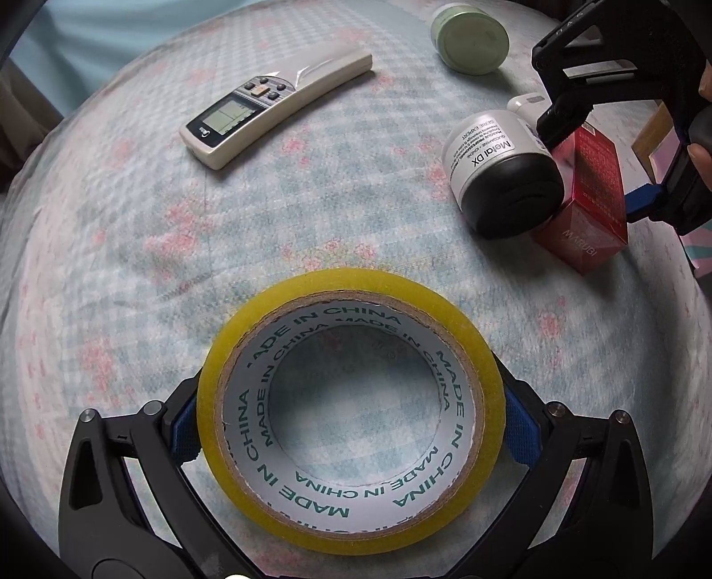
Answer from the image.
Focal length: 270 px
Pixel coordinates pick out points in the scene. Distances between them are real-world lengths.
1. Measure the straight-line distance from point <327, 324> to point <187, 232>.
Approx. 0.100 metres.
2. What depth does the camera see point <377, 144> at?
Approx. 0.151 metres.
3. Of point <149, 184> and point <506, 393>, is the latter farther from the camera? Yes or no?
No.
